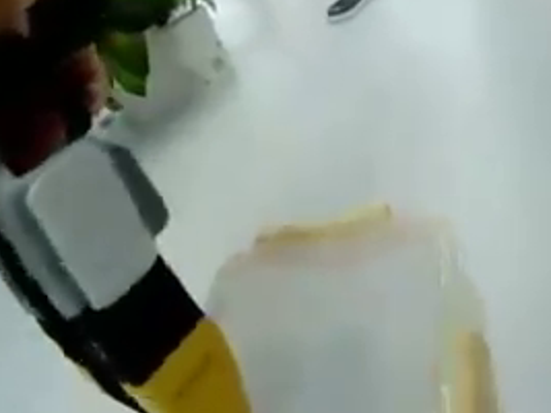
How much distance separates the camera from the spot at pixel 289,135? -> 0.406 metres
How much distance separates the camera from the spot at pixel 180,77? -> 0.594 metres
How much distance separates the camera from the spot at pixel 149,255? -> 0.089 metres
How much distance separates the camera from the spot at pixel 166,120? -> 0.634 metres
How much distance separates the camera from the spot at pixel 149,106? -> 0.631 metres
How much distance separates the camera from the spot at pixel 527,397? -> 0.152 metres
